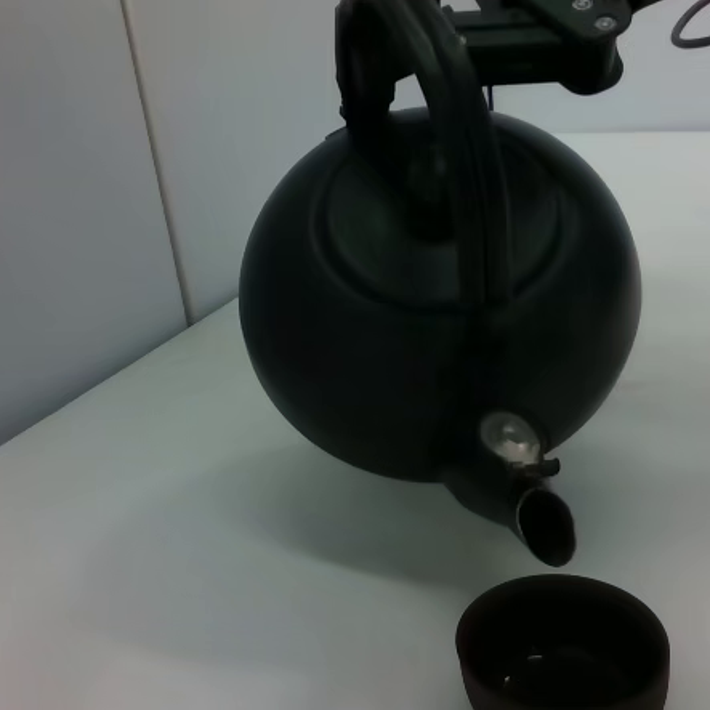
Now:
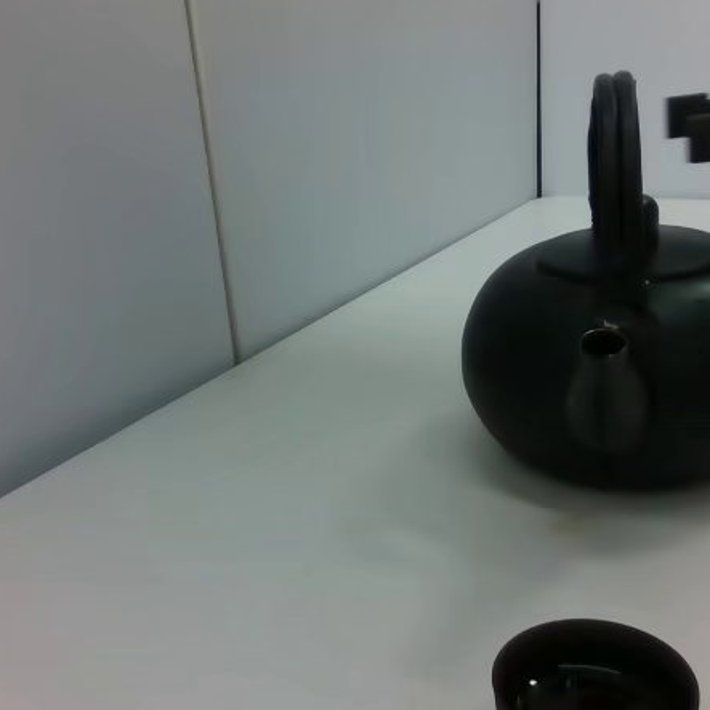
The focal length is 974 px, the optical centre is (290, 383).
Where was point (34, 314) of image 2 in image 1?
out of view
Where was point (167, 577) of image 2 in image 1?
[122, 553]
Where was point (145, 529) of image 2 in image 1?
[98, 504]
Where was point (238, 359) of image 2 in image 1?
[190, 321]
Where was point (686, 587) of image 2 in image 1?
[652, 532]
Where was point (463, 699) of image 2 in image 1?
[430, 662]
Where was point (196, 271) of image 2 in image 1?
[140, 231]
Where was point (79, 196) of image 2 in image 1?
[8, 157]
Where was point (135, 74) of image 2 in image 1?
[60, 24]
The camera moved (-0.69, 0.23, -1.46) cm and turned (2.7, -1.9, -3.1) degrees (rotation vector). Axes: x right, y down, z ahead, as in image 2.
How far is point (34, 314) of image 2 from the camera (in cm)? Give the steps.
Same point in image 1: out of view, so can't triangulate
Estimated depth ≈ 45.4 cm
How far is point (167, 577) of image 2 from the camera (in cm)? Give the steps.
Same point in image 1: (122, 553)
Lens distortion: small
With the camera's turn undone = (122, 553) rotated by (-2.7, 1.9, 3.1) degrees = (143, 591)
Parallax in x = 143 - 167 = -24 px
Pixels from centre = 143 - 290 = -147 px
Depth = (focal length × move right - pixels from centre × move ahead) / parallax = (974 × (-0.69) - (-147) × (-1.46)) / (-24) = (-672.06 - 214.62) / (-24) = -886.68 / (-24) = 36.9 cm
